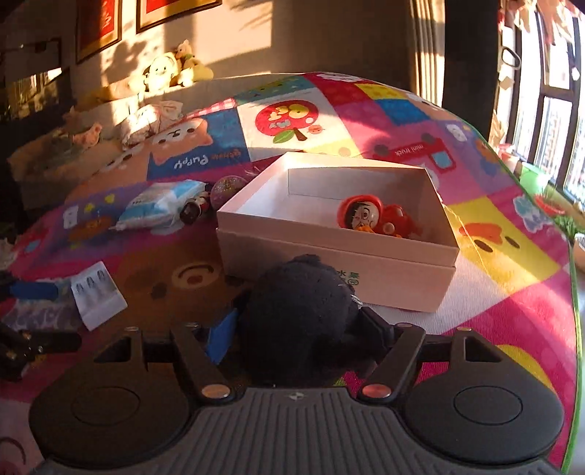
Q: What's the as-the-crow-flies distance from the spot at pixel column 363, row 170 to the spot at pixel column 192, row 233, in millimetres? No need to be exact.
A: 234
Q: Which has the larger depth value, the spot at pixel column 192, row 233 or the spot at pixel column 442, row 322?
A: spot at pixel column 192, row 233
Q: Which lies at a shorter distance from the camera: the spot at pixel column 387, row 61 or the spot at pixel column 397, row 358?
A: spot at pixel column 397, row 358
